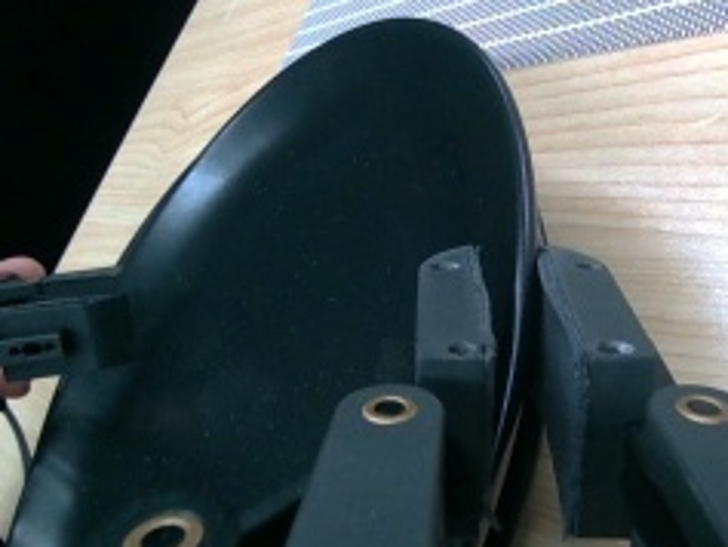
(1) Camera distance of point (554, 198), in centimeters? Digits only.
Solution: 18.5
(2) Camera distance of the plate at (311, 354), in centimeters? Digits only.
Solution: 21.3
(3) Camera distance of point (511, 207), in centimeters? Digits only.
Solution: 15.0
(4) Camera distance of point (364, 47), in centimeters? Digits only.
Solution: 21.9
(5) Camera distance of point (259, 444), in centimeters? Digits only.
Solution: 21.1
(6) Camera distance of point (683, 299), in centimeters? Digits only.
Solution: 14.4
